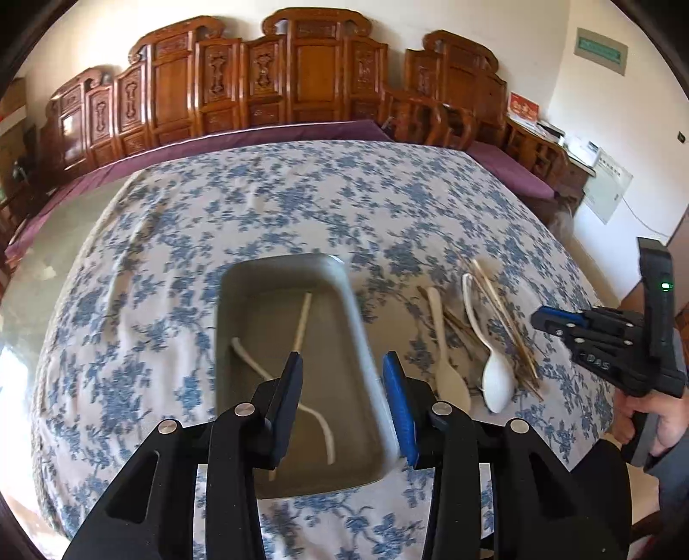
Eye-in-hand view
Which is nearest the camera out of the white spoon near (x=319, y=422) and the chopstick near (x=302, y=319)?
The white spoon.
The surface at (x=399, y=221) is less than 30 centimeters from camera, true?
No.
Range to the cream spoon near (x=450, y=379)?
24.1 centimeters.
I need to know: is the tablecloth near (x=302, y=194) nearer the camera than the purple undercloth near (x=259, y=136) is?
Yes.
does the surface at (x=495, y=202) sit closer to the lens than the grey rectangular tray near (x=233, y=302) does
No.
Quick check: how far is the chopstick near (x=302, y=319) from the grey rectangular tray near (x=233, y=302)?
7.3 centimeters.
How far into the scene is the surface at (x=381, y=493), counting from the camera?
17.3 centimeters.
